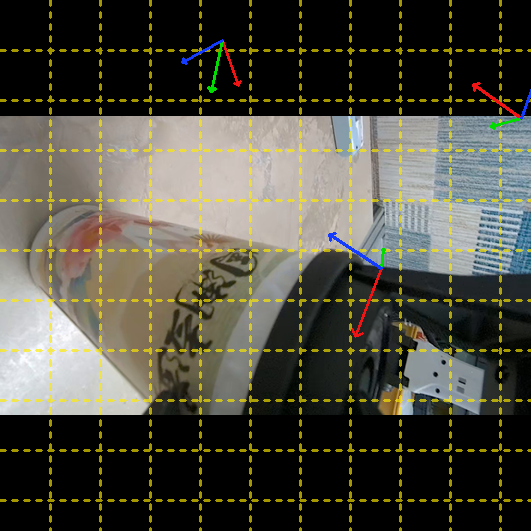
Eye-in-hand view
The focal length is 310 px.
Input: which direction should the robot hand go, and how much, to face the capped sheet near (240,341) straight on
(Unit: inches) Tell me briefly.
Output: 0.3 in left and 0.9 in up, then it's aligned.
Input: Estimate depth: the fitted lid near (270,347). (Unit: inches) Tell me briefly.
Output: Roughly 3.3 in.
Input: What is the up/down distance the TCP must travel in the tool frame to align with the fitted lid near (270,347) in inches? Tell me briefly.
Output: That's 1.0 in up, gripper frame.
